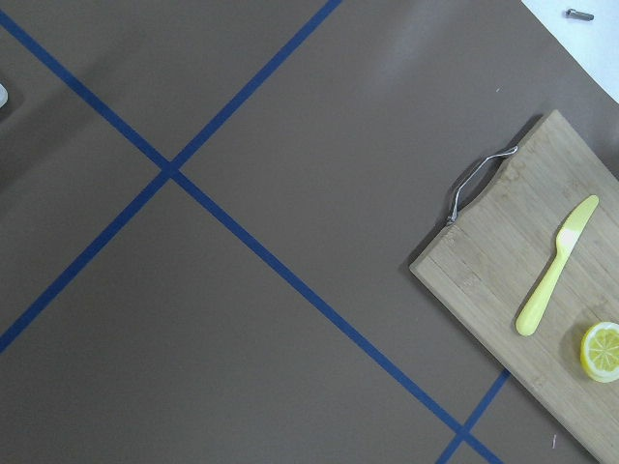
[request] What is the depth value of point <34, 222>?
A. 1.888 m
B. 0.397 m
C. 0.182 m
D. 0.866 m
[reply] B
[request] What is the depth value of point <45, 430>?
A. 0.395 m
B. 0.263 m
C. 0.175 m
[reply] A
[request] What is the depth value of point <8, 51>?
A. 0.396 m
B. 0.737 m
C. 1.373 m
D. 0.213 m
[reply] A
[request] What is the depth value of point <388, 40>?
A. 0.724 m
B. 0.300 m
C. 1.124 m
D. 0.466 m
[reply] D
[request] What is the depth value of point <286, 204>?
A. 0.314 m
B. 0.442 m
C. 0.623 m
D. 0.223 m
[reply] B
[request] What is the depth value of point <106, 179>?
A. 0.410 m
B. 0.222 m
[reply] A
